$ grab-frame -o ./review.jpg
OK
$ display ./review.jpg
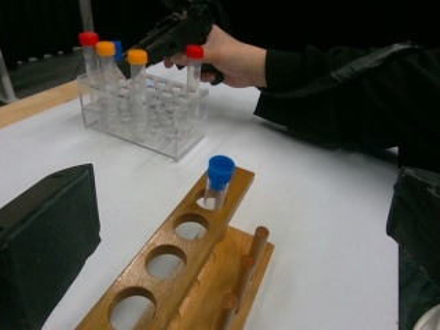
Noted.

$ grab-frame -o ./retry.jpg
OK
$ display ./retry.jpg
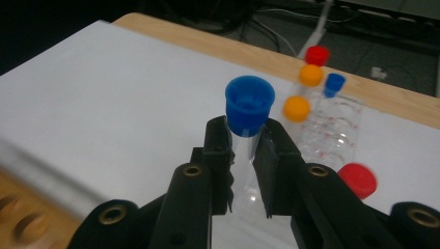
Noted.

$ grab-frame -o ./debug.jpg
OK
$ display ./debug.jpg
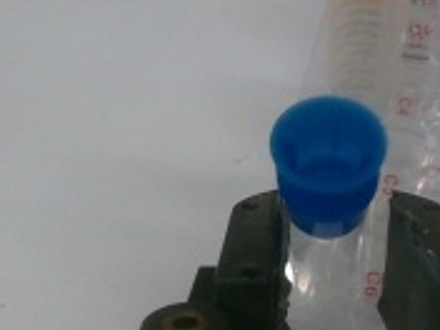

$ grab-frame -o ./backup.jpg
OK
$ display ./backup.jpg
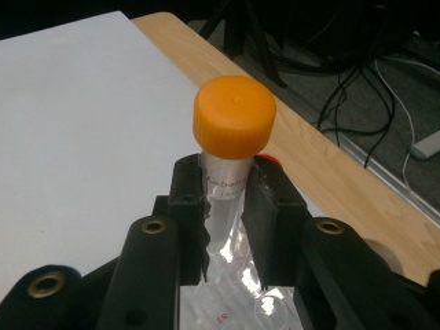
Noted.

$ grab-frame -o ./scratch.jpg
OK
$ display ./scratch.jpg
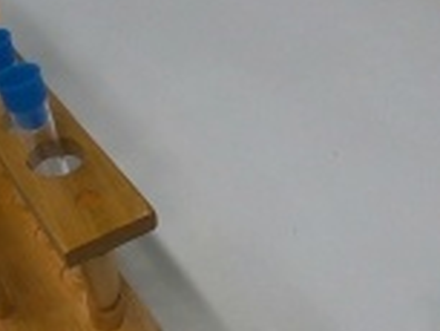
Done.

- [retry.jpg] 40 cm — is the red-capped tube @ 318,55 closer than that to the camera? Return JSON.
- {"answer": true}
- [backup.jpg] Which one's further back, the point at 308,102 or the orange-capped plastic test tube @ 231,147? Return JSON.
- {"answer": "point at 308,102"}
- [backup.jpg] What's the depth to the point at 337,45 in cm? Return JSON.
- {"answer_cm": 141.5}
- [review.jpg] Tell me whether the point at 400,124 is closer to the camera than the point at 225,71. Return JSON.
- {"answer": true}
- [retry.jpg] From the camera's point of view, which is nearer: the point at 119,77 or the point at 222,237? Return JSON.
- {"answer": "point at 222,237"}
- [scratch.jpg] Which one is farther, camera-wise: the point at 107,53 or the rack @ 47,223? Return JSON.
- {"answer": "point at 107,53"}
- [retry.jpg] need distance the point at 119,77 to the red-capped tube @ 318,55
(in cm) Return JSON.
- {"answer_cm": 32.3}
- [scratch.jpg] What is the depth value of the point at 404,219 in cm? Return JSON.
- {"answer_cm": 33.3}
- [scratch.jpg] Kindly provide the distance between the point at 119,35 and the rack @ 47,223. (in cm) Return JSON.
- {"answer_cm": 28.1}
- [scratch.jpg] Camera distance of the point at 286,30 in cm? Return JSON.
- {"answer_cm": 46.8}
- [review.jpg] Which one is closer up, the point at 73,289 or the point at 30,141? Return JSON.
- {"answer": "point at 73,289"}
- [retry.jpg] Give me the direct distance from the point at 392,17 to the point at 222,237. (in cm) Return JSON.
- {"answer_cm": 216.0}
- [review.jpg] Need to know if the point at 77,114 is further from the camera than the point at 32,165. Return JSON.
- {"answer": true}
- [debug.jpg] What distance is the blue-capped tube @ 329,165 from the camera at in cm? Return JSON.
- {"answer_cm": 7.4}
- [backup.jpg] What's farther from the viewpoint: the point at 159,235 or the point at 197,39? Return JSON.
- {"answer": "point at 197,39"}
